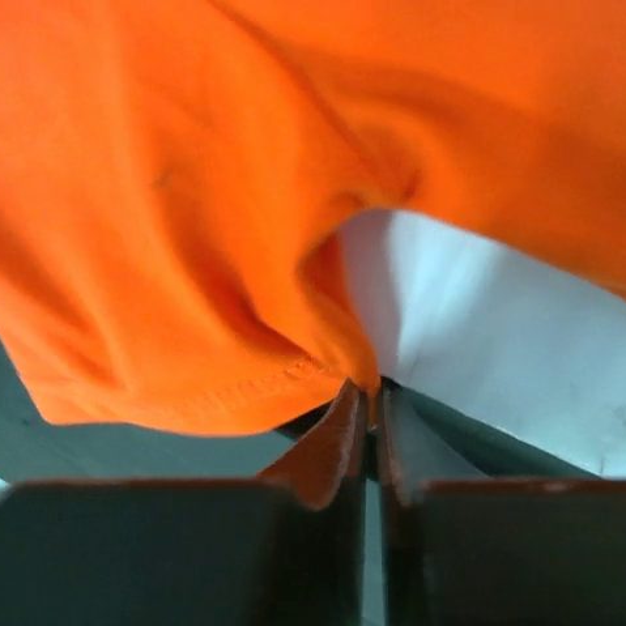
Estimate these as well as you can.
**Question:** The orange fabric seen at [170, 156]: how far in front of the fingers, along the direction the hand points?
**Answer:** Approximately 2.3 cm

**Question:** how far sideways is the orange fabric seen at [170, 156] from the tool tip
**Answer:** 4.6 cm to the left

